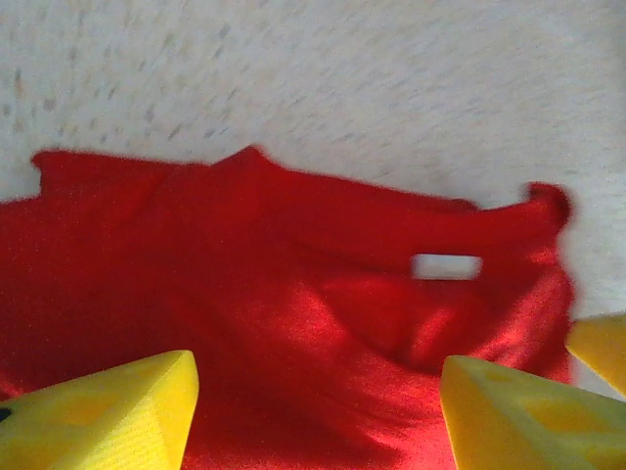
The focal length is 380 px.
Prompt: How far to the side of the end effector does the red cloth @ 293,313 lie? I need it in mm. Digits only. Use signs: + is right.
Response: -8

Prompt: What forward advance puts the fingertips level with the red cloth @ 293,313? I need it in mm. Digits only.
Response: 31

